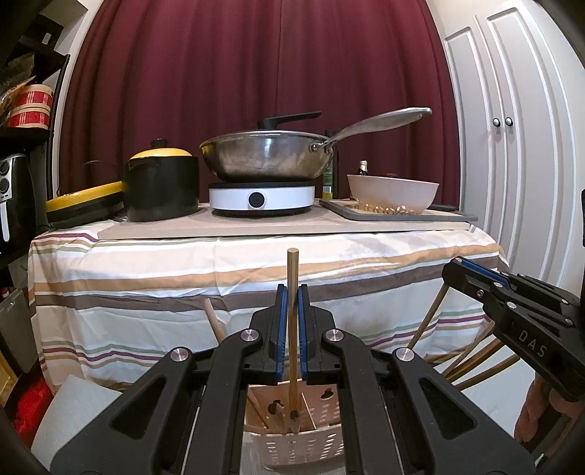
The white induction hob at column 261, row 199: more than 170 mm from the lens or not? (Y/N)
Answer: Y
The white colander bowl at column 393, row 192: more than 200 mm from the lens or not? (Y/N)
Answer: Y
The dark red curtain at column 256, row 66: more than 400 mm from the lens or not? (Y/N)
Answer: Y
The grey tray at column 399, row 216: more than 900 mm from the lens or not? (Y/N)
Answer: N
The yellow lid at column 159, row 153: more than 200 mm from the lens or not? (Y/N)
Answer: Y
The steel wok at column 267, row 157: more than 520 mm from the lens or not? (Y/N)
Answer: N
